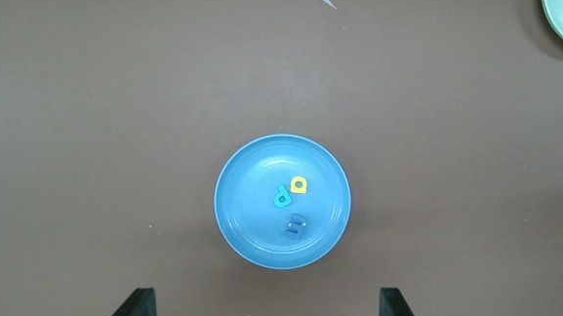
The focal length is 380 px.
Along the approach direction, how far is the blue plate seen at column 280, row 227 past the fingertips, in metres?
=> approx. 0.398 metres
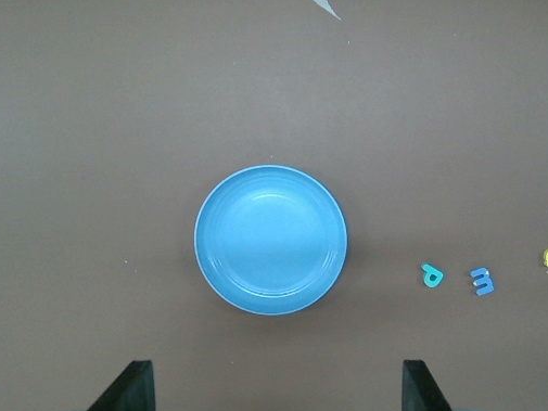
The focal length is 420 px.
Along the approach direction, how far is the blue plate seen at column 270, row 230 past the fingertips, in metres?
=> approx. 0.400 metres
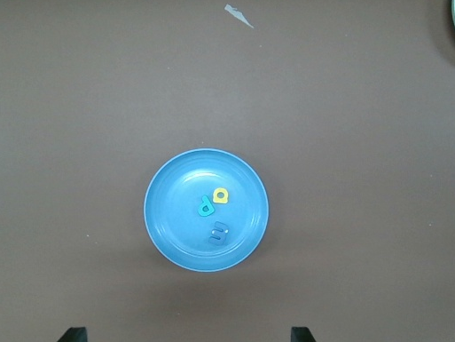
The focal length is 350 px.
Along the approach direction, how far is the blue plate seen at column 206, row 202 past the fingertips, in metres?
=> approx. 0.401 metres
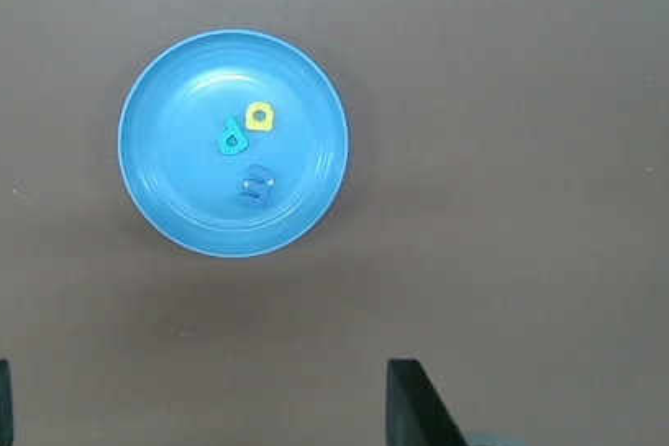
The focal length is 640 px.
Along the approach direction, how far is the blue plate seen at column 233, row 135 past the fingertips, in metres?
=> approx. 0.402 metres
